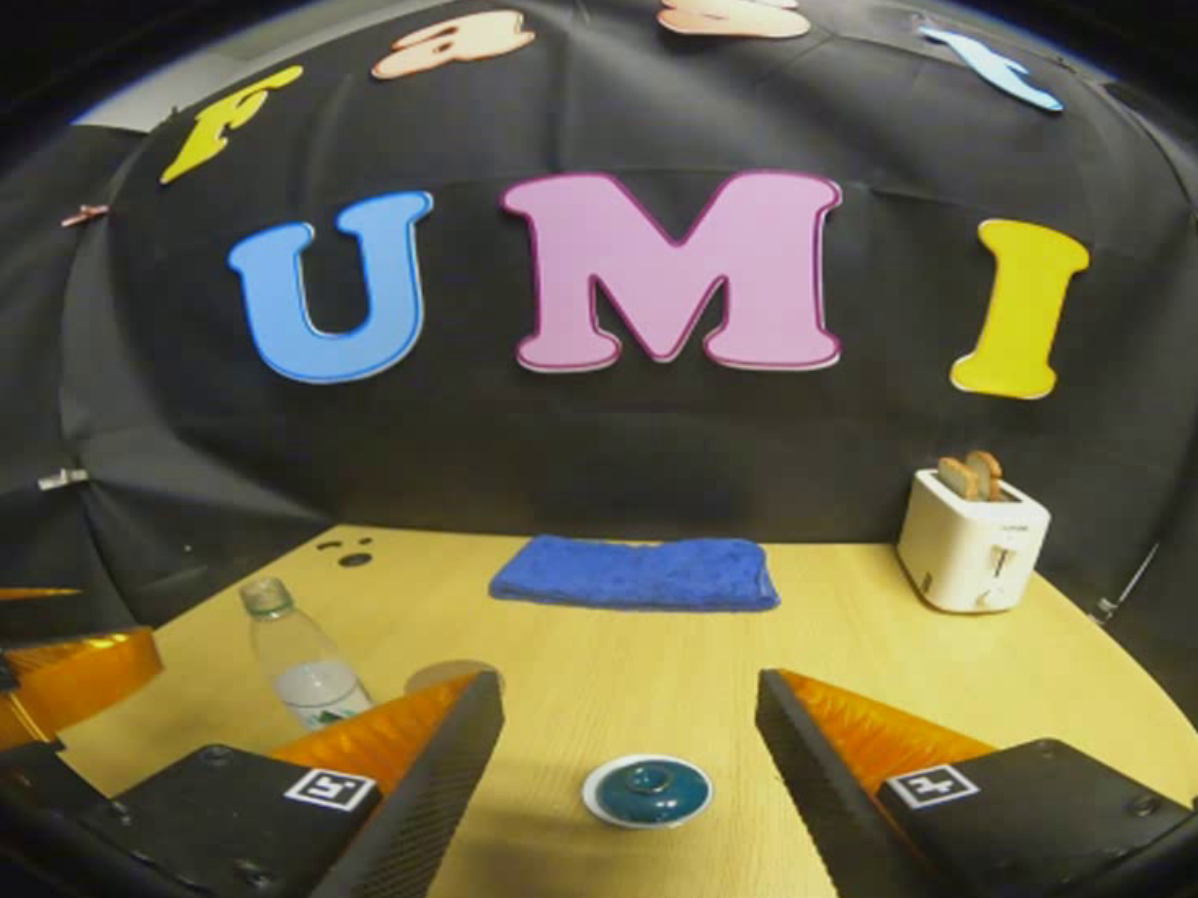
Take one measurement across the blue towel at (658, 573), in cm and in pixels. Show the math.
Physical size ~ 35.4 cm
Opposite edges: (502, 571), (768, 575)
Size in the image = sqrt((768 - 502)**2 + (575 - 571)**2) = 266 px
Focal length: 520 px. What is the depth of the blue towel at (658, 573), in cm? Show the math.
Depth = focal length * physical size / size in the image = 520 * 35.4 / 266 = 69.2 cm
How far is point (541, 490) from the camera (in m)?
0.742
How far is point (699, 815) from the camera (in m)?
0.320
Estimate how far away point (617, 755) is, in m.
0.390
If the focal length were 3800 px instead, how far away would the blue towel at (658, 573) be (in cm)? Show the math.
Depth = focal length * physical size / size in the image = 3800 * 35.4 / 266 = 505.7 cm
